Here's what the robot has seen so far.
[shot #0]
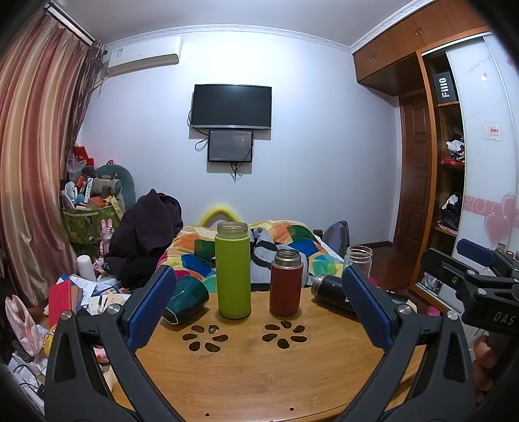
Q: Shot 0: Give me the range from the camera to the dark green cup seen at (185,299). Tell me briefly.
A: Depth: 30.9 cm.
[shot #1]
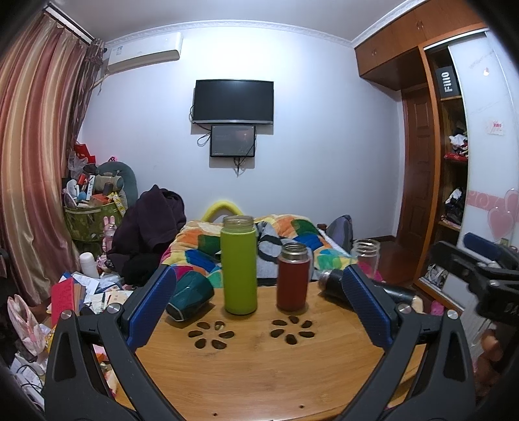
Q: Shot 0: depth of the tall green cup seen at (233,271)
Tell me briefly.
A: 32.7 cm.
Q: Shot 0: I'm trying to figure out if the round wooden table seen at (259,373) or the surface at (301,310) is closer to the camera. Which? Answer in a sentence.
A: That would be the round wooden table seen at (259,373).
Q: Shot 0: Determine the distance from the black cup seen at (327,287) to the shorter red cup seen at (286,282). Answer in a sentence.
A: The distance is about 9.9 cm.
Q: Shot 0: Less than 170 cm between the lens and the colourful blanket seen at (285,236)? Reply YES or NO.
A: YES
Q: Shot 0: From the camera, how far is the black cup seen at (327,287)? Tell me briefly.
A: Estimated at 36.8 cm.
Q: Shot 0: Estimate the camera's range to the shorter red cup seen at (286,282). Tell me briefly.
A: 33.8 cm or so.
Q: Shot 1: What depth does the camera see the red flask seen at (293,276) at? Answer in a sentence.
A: The camera is 33.2 cm from the red flask seen at (293,276).
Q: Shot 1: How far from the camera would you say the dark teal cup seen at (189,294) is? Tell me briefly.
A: 30.6 cm from the camera.
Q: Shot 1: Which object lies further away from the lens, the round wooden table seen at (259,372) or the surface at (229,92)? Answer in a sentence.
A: The surface at (229,92) is the more distant one.
